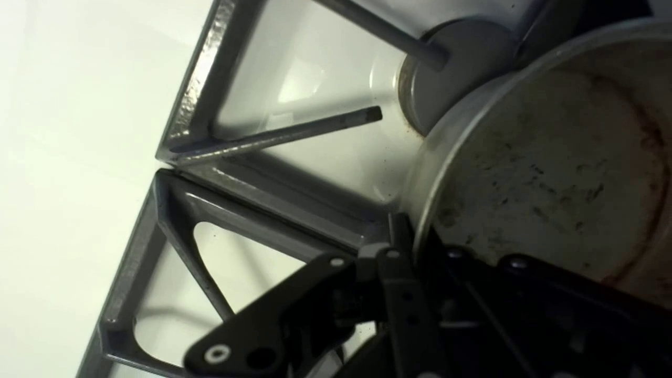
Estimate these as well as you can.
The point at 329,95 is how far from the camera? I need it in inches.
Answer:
Maybe 8.9 in.
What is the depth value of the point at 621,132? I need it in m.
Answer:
The point at 621,132 sits about 0.173 m away.
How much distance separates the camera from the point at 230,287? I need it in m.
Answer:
Roughly 0.277 m.
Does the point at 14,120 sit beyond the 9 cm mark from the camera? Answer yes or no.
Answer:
yes
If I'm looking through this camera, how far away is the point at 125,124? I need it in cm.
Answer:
The camera is 21.2 cm from the point at 125,124.
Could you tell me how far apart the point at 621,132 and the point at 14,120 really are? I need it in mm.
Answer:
The distance is about 303 mm.
